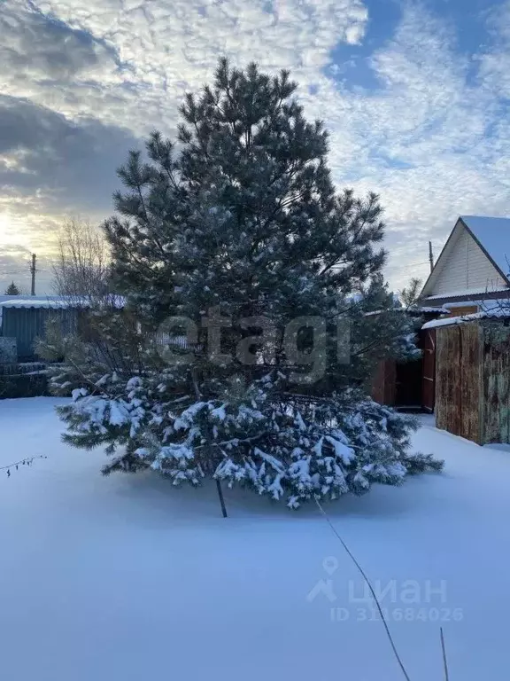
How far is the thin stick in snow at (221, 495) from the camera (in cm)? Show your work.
Edge pixels: (217, 478), (225, 518)
Real size ≈ 30.3 cm
Apparent size = sqrt((225 - 217)^2 + (518 - 478)^2) = 41 px
Focal length ≈ 460 px
Depth = focal length * real size / apparent size = 460 * 30.3 / 41 = 340.0 cm
